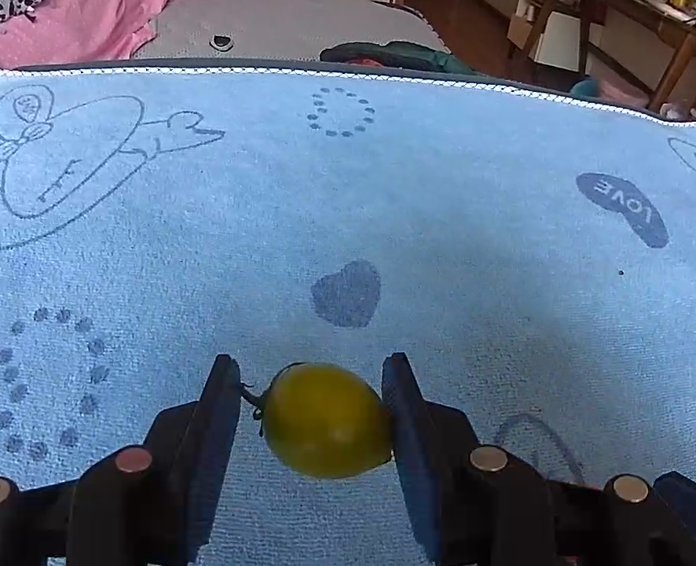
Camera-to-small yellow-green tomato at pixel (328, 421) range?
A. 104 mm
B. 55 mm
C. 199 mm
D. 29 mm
A
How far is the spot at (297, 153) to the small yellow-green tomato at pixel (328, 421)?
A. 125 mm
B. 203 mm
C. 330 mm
B
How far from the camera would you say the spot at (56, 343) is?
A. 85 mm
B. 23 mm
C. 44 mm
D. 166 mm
D
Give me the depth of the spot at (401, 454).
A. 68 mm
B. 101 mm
B
